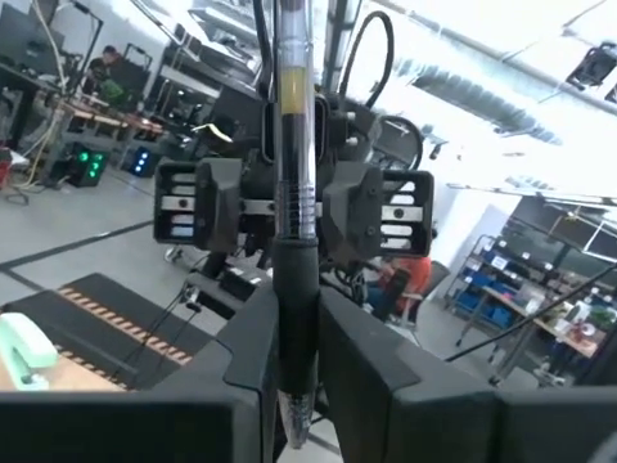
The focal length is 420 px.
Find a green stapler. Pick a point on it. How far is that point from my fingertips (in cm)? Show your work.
Where the fingertips would meet: pixel (298, 308), depth ≈ 11.0 cm
Green stapler: pixel (27, 351), depth ≈ 47.6 cm
Ahead = object depth − fingertip depth = 47.6 − 11.0 = 36.6 cm
Right of the fingertips ≈ -27.8 cm
Down from the fingertips ≈ 11.5 cm
Total distance = √(ahead² + right² + down²) = √(36.6² + (-27.8)² + 11.5²) = 47.4 cm
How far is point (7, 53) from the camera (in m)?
3.79
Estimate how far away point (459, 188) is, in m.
5.18
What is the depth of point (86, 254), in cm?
322.6
